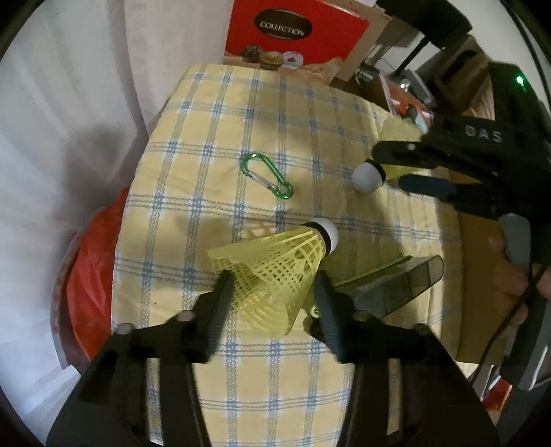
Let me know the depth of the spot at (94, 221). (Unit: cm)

22 cm

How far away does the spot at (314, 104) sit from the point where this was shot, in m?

0.19 m

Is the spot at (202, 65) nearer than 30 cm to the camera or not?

yes

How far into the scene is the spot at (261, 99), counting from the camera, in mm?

176 mm

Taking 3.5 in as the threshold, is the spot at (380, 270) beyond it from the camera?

yes

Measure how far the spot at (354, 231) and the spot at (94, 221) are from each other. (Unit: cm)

32 cm

